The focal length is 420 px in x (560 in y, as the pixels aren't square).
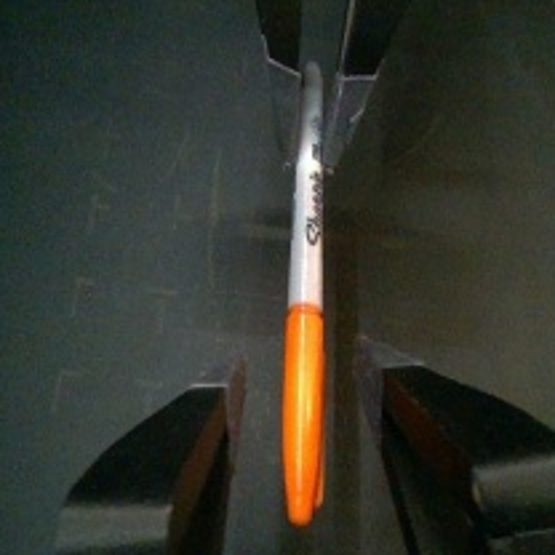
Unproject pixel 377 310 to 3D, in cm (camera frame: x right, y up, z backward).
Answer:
(5.7, -1.4, -23.4)

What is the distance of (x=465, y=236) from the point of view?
9.79 inches

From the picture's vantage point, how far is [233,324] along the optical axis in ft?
0.761

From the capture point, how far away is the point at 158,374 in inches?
8.78

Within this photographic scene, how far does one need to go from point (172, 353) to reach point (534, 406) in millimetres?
198

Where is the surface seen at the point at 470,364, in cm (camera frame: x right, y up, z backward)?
(10.7, -3.6, -22.5)

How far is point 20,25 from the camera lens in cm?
29.8

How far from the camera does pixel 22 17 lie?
0.300 meters

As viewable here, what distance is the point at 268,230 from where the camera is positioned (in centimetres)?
24.9

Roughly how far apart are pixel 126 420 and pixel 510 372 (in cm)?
20.8

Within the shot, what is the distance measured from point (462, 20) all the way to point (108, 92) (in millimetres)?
246

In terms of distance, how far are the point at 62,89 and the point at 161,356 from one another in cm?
15.8

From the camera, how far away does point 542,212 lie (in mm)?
255

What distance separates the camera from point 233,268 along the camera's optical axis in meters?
0.242

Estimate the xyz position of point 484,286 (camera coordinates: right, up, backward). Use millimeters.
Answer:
(121, -4, -239)

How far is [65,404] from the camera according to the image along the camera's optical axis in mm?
218

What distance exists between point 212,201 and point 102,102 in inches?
3.67

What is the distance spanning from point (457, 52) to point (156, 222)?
21.8 centimetres
